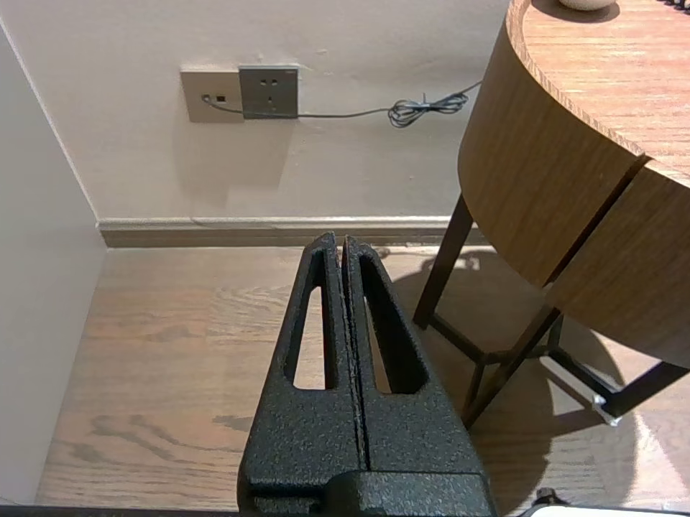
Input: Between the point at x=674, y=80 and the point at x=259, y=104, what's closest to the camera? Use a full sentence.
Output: Depth-wise, of the point at x=674, y=80 and the point at x=259, y=104, the nearer is the point at x=674, y=80.
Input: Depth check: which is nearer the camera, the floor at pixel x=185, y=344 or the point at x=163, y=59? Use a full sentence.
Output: Of the floor at pixel x=185, y=344 and the point at x=163, y=59, the lower depth value goes to the point at x=163, y=59.
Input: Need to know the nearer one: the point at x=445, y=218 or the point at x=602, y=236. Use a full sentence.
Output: Of the point at x=445, y=218 and the point at x=602, y=236, the lower depth value goes to the point at x=602, y=236.
